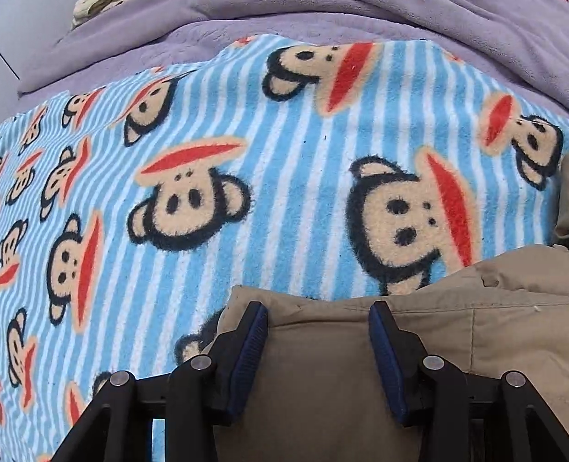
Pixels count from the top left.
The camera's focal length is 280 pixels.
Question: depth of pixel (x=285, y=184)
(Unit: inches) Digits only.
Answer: 5.7

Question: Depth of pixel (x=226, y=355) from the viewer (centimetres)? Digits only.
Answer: 8.1

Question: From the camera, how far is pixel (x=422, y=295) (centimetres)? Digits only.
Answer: 10.8

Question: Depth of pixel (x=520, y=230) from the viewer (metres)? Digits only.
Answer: 0.116

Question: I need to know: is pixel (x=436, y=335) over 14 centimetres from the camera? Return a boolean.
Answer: false

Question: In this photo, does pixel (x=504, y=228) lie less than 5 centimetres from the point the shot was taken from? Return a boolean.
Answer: false

